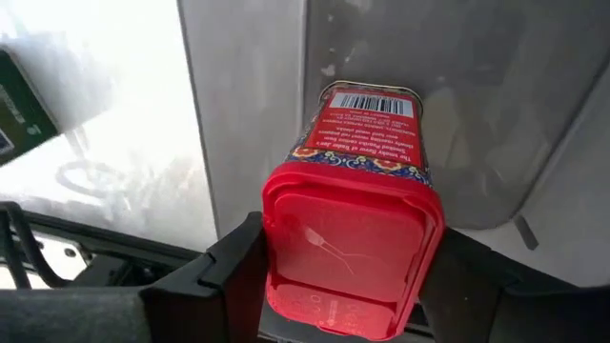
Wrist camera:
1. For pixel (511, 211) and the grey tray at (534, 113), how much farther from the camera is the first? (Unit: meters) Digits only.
0.035
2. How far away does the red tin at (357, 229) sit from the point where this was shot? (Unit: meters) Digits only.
0.079
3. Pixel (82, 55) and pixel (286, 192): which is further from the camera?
pixel (82, 55)
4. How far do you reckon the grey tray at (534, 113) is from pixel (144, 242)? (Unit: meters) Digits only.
0.292
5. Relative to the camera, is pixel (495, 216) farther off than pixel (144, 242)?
No
